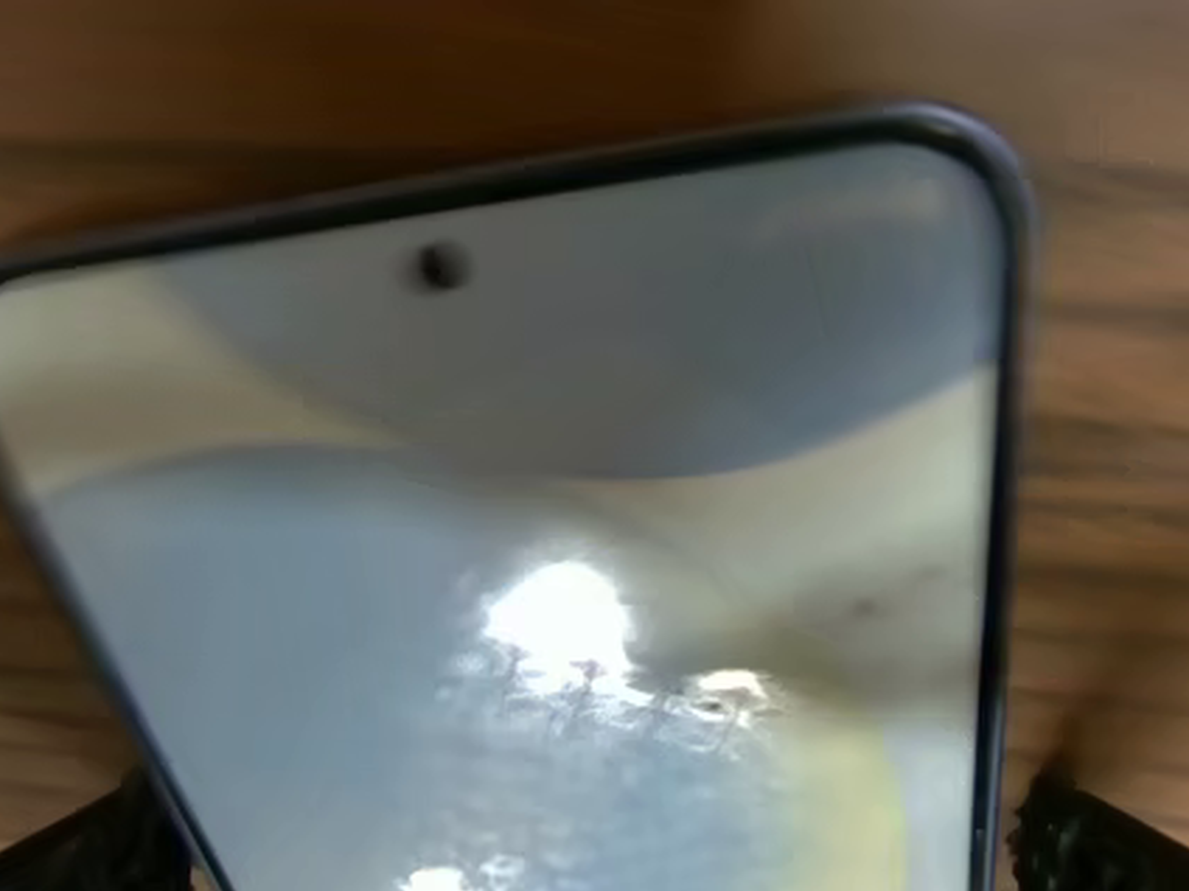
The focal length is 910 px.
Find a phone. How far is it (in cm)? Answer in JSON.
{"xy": [497, 458], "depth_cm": 7.1}
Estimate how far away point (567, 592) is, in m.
0.08
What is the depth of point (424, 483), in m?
0.07
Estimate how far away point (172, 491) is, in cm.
7.4
